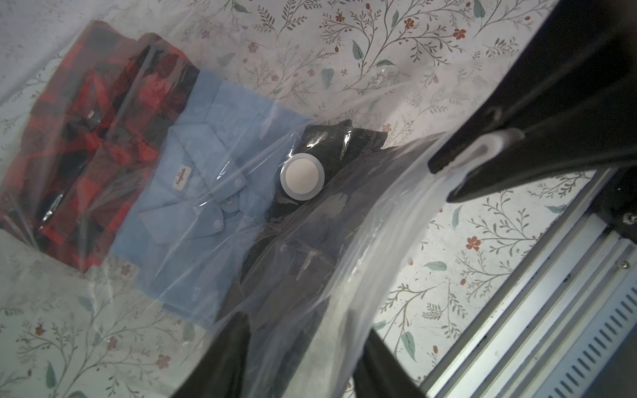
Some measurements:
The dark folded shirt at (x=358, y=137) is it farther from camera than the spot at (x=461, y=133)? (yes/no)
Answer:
yes
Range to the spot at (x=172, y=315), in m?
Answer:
0.301 m
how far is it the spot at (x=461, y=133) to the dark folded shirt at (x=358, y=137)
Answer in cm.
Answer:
23.6 cm
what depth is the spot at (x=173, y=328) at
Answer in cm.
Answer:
29.9 cm
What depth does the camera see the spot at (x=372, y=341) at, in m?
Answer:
0.068 m
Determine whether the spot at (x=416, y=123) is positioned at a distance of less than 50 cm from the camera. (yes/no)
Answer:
yes
